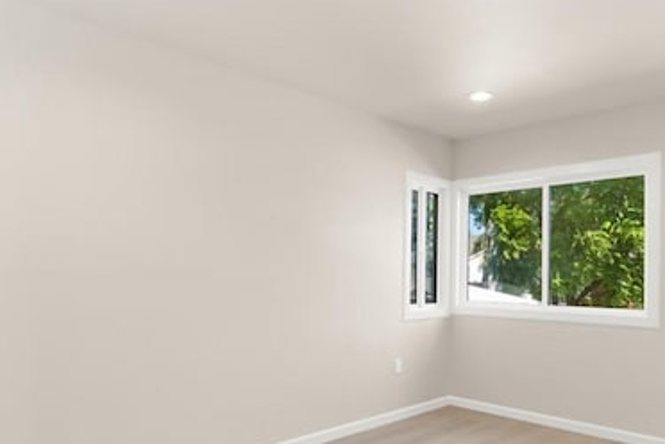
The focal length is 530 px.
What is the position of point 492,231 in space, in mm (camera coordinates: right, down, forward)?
(1502, 92, 4736)

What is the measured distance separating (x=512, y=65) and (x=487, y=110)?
2.86 ft

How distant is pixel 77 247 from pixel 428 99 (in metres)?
2.43

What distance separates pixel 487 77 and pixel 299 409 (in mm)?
2558

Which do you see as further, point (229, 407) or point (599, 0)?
point (229, 407)

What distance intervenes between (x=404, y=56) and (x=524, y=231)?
2.11m

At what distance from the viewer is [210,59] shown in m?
3.40

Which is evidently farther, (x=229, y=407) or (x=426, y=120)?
(x=426, y=120)

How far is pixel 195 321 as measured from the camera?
3.22m

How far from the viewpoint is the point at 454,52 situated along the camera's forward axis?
3.03m

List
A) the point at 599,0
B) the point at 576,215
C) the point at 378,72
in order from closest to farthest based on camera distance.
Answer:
the point at 599,0 → the point at 378,72 → the point at 576,215

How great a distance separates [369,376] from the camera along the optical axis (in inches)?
160

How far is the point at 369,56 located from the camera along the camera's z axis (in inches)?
124

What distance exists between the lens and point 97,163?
2.96 metres

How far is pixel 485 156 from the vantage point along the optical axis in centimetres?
468

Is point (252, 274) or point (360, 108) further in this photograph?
point (360, 108)

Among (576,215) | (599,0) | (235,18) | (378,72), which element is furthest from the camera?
(576,215)

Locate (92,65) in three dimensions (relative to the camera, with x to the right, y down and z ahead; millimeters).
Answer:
(-1182, -773, 2980)

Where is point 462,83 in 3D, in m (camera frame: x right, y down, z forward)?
(0.87, -0.91, 3.49)

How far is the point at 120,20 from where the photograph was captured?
9.70ft

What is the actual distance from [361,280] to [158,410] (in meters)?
1.71

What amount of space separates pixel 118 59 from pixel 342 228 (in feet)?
5.73

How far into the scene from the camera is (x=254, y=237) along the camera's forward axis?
3523mm
